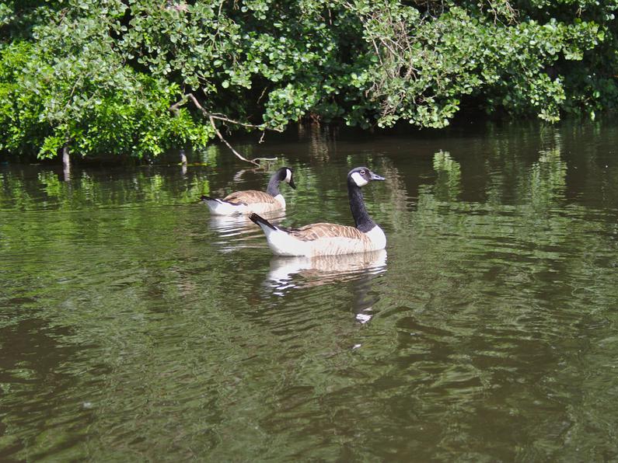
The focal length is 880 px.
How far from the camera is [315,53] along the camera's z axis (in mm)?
25703

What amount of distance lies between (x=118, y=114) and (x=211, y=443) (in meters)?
17.9

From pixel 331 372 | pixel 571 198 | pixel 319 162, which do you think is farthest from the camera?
pixel 319 162

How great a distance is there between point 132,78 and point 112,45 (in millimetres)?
2718

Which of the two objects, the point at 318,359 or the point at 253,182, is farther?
the point at 253,182

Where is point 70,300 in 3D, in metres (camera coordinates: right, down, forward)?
(-2.79, 0.80, 10.24)

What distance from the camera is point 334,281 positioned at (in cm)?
1080

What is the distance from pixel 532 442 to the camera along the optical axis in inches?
246

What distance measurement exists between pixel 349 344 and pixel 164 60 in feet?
57.7

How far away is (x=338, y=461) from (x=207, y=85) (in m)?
21.1

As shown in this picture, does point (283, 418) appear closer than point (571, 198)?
Yes

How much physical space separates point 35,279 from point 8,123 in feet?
49.8

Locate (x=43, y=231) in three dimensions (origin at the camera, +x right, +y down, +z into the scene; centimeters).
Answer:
(-452, -1, 1495)

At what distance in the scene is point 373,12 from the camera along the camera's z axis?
24609 millimetres

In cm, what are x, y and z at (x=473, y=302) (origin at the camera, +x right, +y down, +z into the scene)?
(178, 77, 949)

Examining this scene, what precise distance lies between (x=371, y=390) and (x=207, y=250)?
620 cm

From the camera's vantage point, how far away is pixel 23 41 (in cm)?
2486

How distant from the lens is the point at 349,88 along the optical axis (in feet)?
94.1

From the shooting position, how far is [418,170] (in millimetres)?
22186

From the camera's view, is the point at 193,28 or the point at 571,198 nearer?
the point at 571,198

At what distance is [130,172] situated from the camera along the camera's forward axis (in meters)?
24.4

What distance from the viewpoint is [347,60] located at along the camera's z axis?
98.5 feet

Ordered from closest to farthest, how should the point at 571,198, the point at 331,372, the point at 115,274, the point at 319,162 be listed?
the point at 331,372, the point at 115,274, the point at 571,198, the point at 319,162
